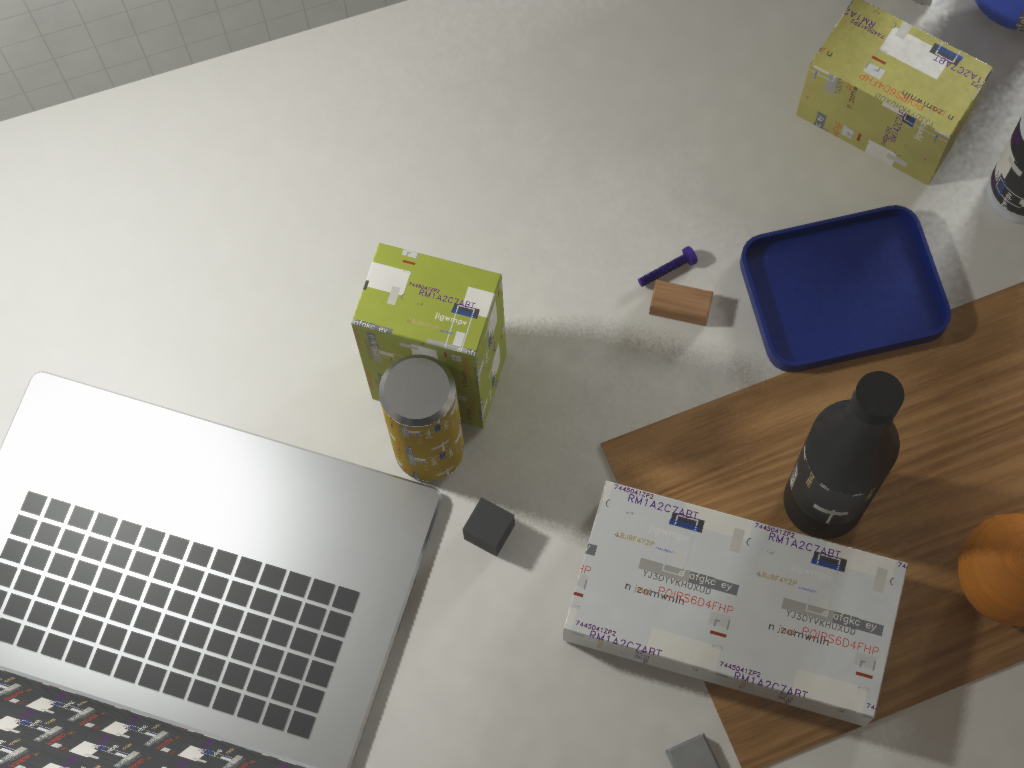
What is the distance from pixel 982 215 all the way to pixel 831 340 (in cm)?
16.7

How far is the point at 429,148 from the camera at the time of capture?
138.6 cm

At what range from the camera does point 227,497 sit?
1.274m

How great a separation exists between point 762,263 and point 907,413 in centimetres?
16.2

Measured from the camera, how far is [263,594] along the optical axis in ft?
4.088

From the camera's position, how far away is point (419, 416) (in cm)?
116.3

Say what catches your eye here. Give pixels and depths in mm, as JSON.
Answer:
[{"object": "tray", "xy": [844, 288], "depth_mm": 1331}, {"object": "bottle", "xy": [845, 458], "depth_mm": 1118}]

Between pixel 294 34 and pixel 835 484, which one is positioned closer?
pixel 835 484

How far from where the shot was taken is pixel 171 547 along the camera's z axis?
1.260 metres

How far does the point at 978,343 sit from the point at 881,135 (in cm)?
18.0

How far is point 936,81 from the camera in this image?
1.307m

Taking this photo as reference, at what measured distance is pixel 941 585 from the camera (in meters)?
1.250

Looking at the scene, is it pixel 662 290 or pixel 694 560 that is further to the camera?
pixel 662 290

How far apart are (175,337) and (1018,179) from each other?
65.9 cm

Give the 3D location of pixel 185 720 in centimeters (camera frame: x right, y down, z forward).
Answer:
(-23.3, 24.0, 121.6)

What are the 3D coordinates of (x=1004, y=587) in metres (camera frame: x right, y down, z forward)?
(0.341, 0.141, 1.181)

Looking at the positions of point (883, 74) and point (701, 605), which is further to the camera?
point (883, 74)

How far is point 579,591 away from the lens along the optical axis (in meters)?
1.214
